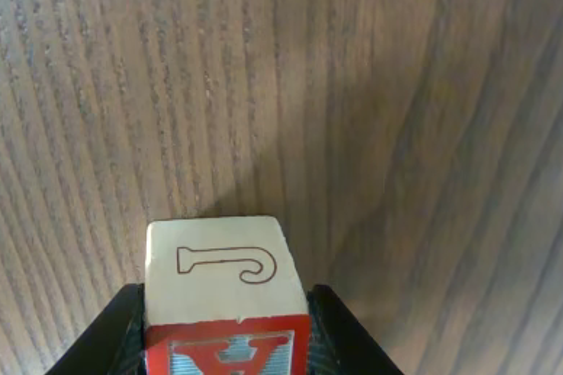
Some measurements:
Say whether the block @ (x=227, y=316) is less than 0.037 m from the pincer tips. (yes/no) Yes
